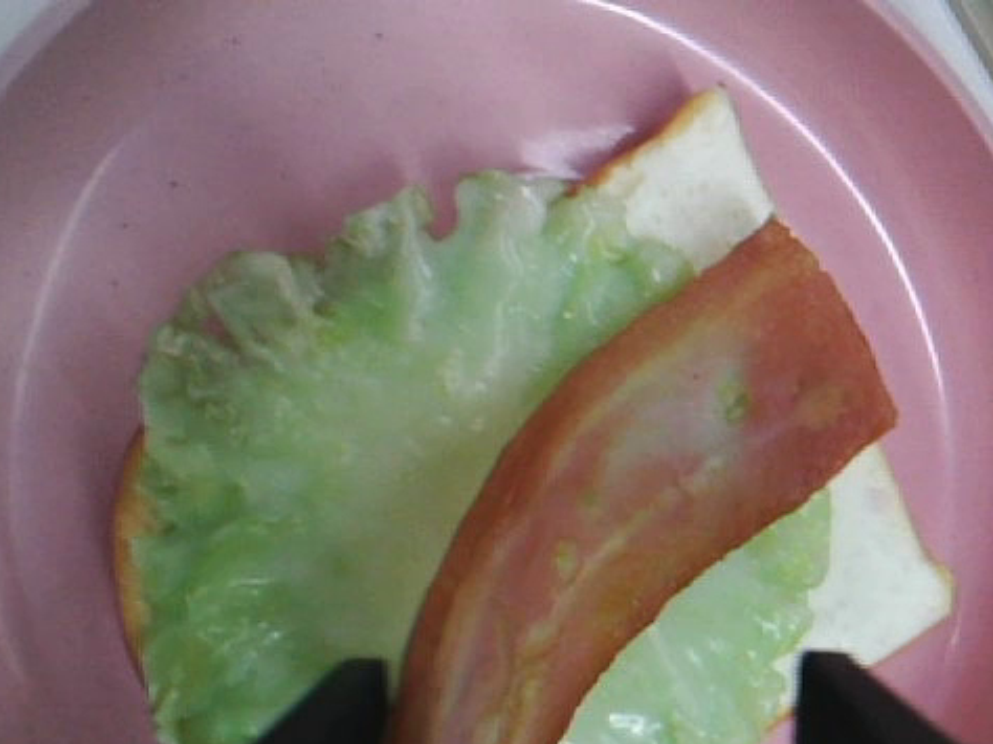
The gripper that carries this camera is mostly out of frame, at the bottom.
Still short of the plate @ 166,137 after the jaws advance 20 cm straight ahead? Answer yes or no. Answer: no
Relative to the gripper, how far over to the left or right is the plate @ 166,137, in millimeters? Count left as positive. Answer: 66
